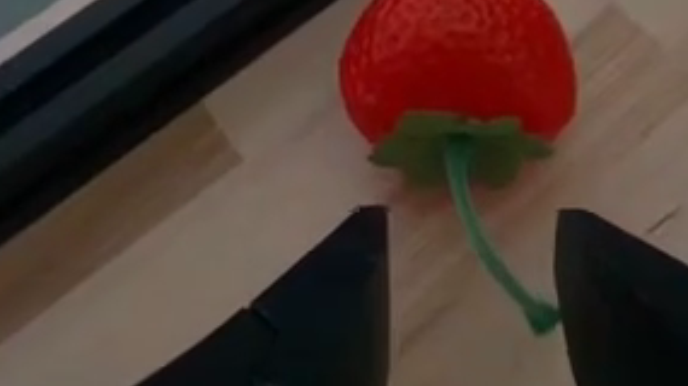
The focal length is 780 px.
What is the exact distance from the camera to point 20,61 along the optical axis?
0.483 feet

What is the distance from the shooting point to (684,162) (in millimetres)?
140

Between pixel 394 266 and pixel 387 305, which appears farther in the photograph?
pixel 394 266

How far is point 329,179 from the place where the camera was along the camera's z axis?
15.0 cm

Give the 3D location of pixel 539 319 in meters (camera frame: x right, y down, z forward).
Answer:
(0.034, 0.022, 0.135)

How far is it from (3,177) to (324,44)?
6.5cm

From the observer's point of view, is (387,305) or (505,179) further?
(505,179)

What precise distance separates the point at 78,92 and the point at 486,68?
0.248 ft

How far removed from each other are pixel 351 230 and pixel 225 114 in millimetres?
68

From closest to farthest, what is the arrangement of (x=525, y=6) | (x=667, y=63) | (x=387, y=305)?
(x=387, y=305)
(x=525, y=6)
(x=667, y=63)

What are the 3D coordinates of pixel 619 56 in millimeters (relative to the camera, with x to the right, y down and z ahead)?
(54, -27, 148)

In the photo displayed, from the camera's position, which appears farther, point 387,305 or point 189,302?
point 189,302

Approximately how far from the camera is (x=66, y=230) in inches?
6.09

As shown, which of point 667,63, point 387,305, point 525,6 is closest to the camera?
point 387,305

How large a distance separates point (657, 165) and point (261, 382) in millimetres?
103

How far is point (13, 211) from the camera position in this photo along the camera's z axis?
15.3cm

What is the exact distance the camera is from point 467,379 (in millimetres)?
135

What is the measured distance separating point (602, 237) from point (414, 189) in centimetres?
5.7

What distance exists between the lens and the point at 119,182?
156 millimetres

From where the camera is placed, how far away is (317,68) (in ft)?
0.516

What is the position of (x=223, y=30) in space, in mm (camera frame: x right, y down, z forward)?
(-23, -32, 151)

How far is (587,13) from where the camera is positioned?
15.2 cm

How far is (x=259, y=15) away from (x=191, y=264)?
50 mm
